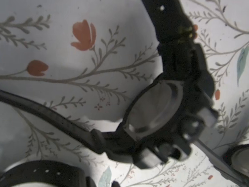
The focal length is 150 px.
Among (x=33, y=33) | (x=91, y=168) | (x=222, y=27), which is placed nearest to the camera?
(x=33, y=33)

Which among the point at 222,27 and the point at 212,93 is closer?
the point at 212,93

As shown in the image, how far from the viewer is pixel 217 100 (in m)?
0.16

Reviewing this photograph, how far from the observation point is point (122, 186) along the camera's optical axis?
5.04 inches

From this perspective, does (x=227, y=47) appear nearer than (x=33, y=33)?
No

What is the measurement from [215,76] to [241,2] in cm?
5.4

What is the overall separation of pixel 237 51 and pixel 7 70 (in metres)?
0.18

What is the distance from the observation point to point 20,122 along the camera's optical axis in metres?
0.08

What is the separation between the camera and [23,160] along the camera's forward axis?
0.08 m

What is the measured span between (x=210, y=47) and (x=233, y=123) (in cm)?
8.7

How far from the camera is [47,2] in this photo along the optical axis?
0.08 m

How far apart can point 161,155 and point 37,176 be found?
0.07 m

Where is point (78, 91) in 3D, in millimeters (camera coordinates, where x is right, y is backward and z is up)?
(-30, -93, 1)

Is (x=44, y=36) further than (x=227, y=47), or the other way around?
(x=227, y=47)

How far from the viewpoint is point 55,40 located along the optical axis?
0.265 ft

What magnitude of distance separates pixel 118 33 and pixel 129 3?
18 mm

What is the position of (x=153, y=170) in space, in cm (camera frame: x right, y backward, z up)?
(2.4, -14.2, -6.6)

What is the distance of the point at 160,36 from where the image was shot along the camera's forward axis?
3.76 inches

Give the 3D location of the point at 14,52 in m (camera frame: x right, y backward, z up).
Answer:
(-0.059, -0.071, 0.021)

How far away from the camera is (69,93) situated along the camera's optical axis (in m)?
0.09

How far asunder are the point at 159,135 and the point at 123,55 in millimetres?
55

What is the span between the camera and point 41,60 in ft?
0.26

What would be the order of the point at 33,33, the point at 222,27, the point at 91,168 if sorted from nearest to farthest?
the point at 33,33 → the point at 91,168 → the point at 222,27
